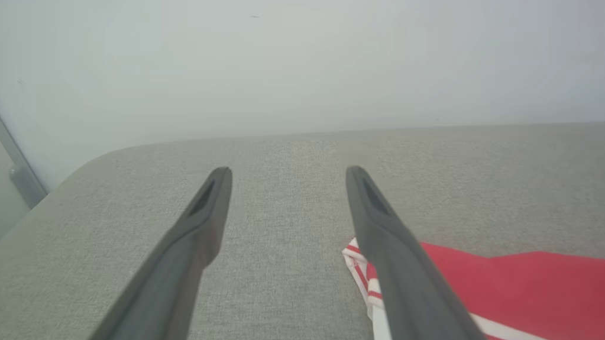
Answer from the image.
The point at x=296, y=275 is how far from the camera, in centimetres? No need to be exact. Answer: around 25 cm
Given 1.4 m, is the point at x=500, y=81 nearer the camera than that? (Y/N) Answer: Y
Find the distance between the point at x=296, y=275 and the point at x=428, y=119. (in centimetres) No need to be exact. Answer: around 52 cm
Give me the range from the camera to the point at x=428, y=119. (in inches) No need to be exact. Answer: around 25 in
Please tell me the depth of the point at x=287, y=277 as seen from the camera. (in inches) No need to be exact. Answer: around 10 in
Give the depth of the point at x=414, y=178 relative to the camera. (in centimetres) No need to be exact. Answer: around 34 cm
